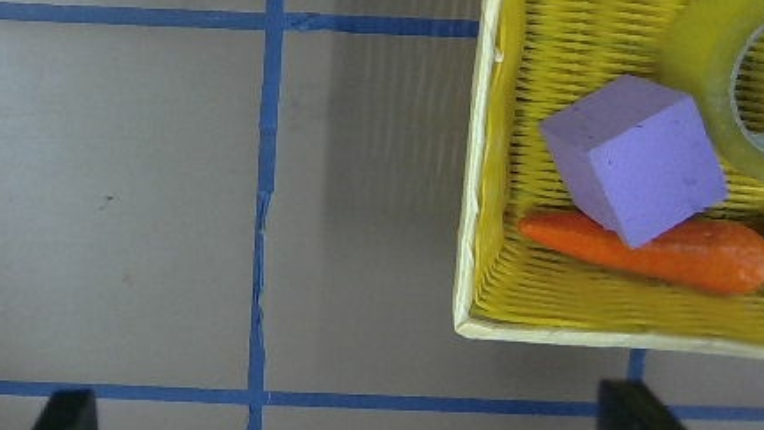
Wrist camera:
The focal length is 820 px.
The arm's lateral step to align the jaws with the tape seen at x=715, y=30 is 8.3 inches right.
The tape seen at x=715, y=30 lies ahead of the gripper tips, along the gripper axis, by 10.9 inches.
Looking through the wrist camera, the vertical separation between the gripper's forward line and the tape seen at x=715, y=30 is 2.8 inches up.
